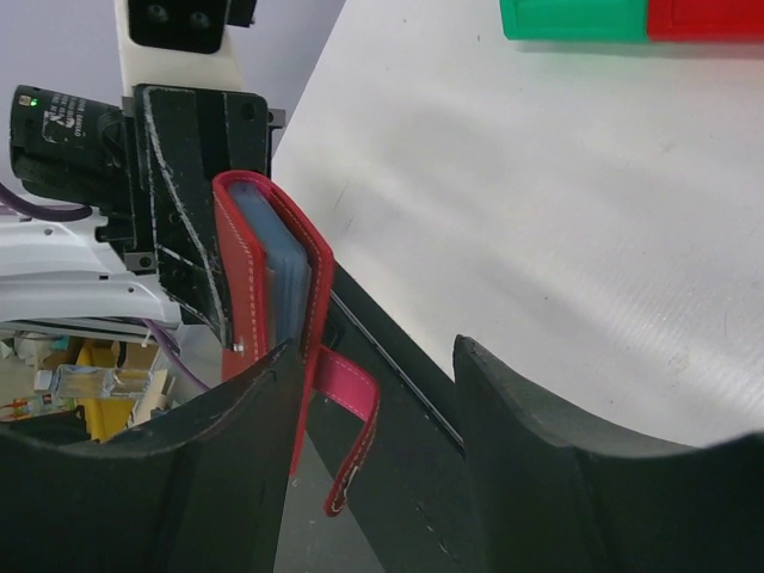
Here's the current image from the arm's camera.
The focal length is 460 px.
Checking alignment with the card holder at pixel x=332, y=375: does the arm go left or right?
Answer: left
